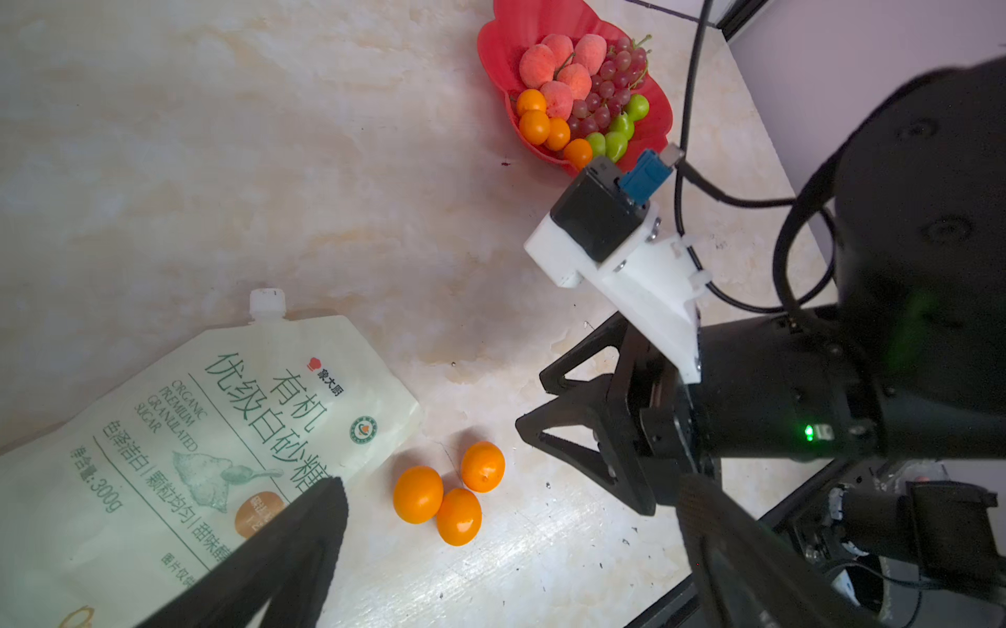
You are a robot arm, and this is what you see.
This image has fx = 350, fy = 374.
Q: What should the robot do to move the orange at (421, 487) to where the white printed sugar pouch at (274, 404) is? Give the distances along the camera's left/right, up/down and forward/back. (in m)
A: left by 0.096, up by 0.052 and back by 0.003
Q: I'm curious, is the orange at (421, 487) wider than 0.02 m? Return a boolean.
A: True
